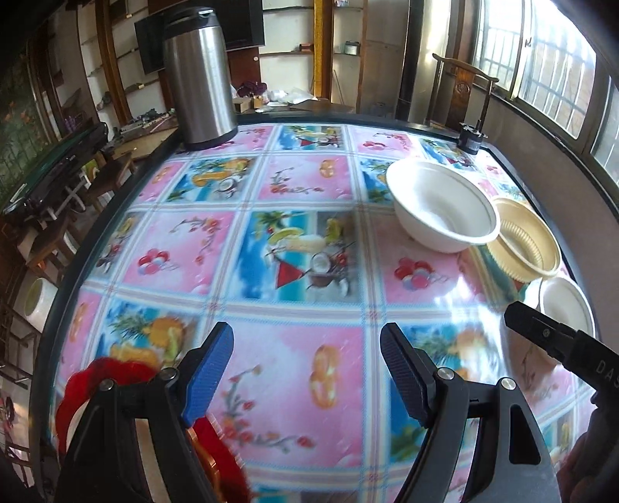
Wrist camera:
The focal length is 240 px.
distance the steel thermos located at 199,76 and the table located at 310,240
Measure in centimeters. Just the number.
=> 37.6
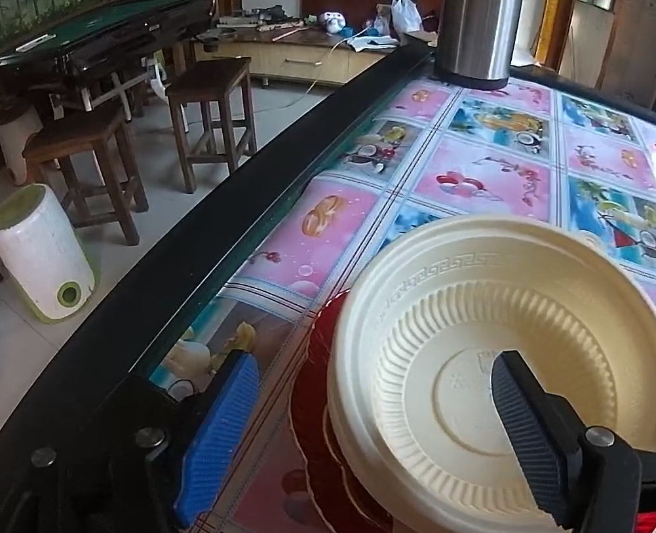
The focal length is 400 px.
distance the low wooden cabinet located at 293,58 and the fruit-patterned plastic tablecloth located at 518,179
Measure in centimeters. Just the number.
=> 218.8
